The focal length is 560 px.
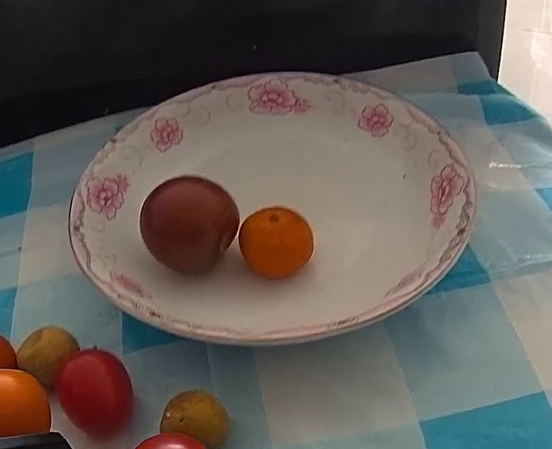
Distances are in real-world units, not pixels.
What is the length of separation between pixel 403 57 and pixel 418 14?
1.28 inches

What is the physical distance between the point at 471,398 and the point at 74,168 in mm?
253

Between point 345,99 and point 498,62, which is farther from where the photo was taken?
point 498,62

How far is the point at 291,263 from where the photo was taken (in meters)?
0.229

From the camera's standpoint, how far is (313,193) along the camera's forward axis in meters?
0.275

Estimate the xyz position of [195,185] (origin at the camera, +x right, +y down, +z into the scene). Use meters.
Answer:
(-0.033, -0.016, 0.229)

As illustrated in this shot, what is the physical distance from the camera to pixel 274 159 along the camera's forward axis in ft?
0.967

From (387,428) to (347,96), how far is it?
181 millimetres

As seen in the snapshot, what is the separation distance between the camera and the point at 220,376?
0.691 ft

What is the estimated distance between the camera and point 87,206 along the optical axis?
0.818ft

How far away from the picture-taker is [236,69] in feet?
1.145

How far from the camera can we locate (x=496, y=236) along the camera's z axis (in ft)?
0.840

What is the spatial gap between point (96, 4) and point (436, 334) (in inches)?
10.38

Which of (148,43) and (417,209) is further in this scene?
(148,43)

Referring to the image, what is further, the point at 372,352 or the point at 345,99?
the point at 345,99

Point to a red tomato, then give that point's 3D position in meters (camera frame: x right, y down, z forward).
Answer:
(94,391), at (-0.065, 0.059, 0.186)

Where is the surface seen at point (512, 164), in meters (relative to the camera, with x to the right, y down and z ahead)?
(0.134, -0.040, 0.295)

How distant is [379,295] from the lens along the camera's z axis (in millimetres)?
216

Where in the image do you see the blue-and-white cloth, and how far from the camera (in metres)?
[545,413], 0.188 metres
